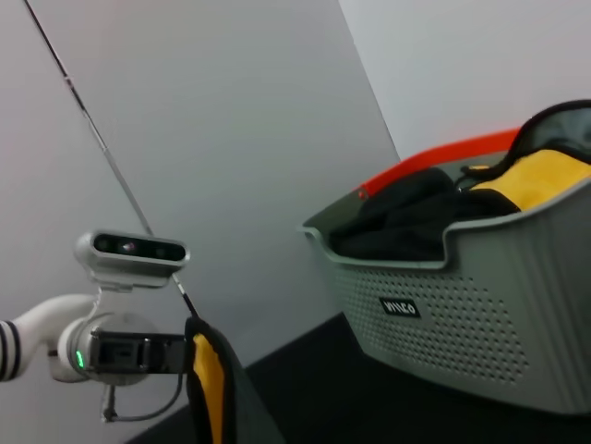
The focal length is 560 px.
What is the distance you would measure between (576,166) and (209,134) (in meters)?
0.460

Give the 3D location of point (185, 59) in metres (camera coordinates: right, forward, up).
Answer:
(-0.156, 0.755, 0.220)

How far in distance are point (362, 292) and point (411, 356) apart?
3.42 inches

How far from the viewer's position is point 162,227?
0.768m

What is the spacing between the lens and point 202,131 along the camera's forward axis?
0.772m

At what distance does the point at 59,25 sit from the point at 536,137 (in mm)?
596

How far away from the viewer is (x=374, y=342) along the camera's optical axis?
26.31 inches

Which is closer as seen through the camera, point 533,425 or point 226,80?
point 533,425

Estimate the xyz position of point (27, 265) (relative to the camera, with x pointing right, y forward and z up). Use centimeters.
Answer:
(-34.9, 71.7, -5.3)

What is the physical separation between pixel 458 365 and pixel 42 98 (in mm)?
580

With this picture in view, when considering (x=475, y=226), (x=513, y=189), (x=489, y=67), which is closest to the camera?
(x=475, y=226)

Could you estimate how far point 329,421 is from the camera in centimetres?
61.5

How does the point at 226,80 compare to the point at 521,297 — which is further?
the point at 226,80

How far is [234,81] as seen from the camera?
780 mm

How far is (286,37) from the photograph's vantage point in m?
0.801

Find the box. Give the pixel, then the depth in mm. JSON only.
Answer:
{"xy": [480, 315], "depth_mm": 496}

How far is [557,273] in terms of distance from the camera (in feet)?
1.434

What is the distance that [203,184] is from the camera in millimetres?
780
